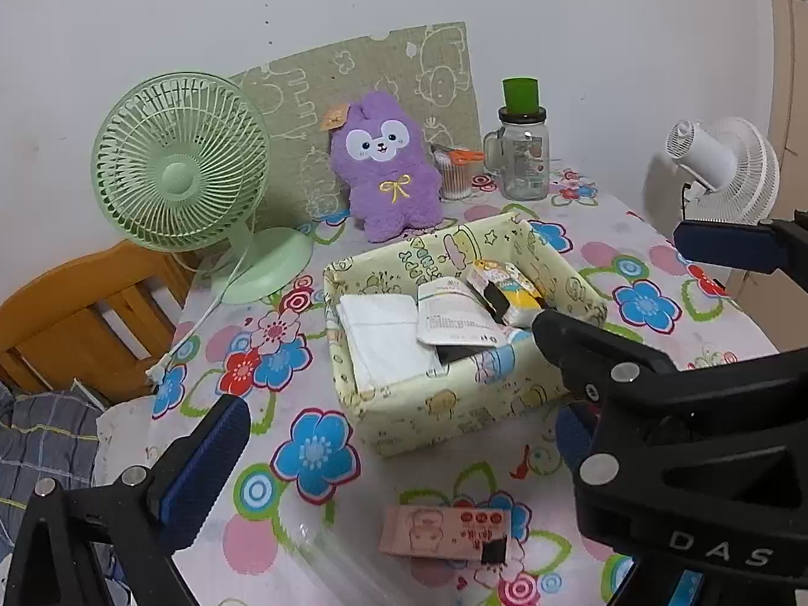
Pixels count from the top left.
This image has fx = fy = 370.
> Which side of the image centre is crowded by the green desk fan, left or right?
Left.
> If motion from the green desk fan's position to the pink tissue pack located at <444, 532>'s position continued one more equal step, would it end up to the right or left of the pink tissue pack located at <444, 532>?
Right.
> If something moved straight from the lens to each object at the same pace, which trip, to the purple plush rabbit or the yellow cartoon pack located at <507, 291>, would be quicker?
The yellow cartoon pack.
